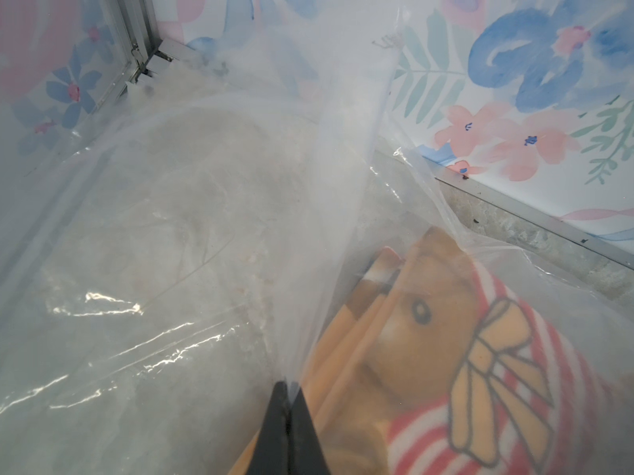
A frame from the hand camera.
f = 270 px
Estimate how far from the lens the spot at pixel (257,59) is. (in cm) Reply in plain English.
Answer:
The camera sees the spot at pixel (257,59) at a depth of 30.5 cm.
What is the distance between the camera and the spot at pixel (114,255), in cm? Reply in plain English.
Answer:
Along the camera's viewing axis, the spot at pixel (114,255) is 20.5 cm out.
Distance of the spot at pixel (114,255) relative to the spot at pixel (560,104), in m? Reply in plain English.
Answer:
Straight-line distance, the spot at pixel (560,104) to the spot at pixel (114,255): 0.431 m.
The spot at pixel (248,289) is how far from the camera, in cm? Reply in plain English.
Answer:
From the lens, the spot at pixel (248,289) is about 23.1 cm away.
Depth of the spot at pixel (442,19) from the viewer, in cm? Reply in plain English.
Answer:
Seen from the camera, the spot at pixel (442,19) lies at a depth of 24.7 cm.
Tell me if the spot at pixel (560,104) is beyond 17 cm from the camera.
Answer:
yes
